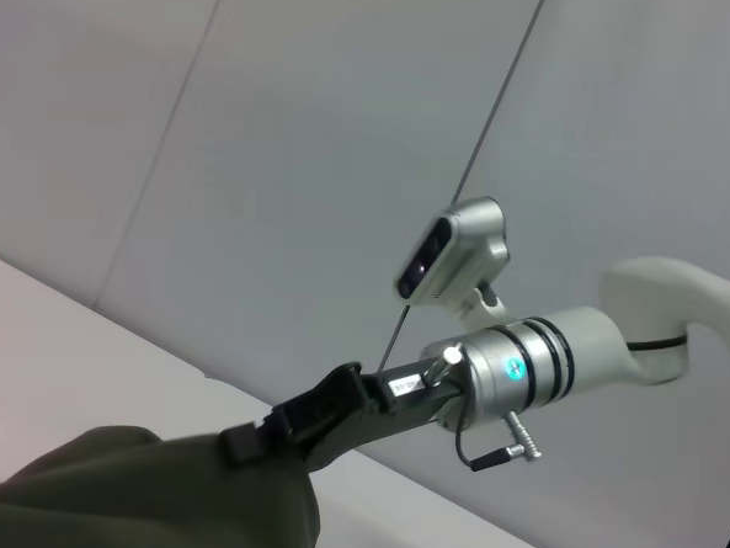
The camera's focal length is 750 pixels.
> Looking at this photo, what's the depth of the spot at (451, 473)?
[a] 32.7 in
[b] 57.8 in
a
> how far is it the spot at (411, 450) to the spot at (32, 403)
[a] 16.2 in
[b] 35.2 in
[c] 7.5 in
a
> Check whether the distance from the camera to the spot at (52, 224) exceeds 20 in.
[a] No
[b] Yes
b
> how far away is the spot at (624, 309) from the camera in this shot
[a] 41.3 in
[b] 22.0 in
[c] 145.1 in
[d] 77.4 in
b
